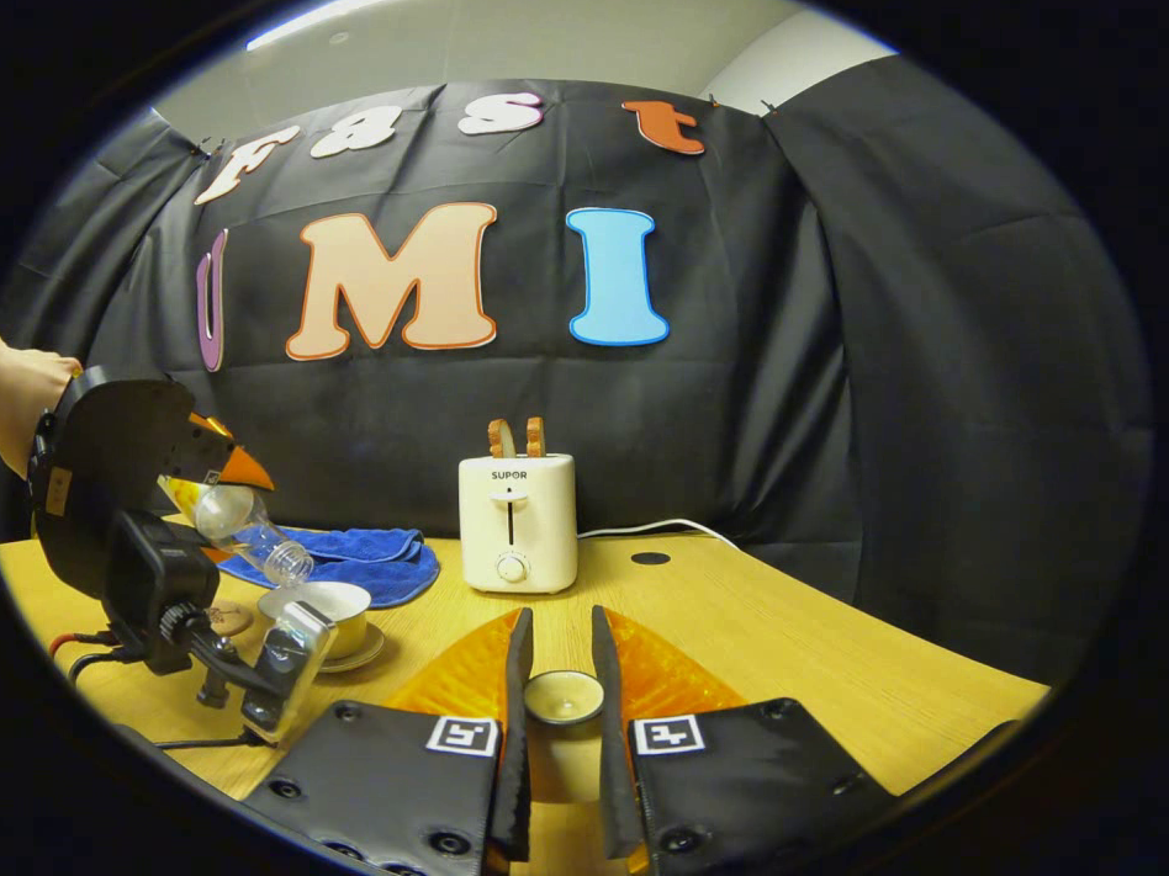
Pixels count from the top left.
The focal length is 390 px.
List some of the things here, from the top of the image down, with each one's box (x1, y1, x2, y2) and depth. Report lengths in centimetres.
orange letter: [286, 202, 497, 361], 61.2 cm
blue letter: [566, 208, 670, 346], 65.1 cm
bread slice: [487, 419, 517, 460], 52.5 cm
white toaster: [459, 453, 577, 594], 42.0 cm
blue towel: [218, 527, 439, 609], 46.9 cm

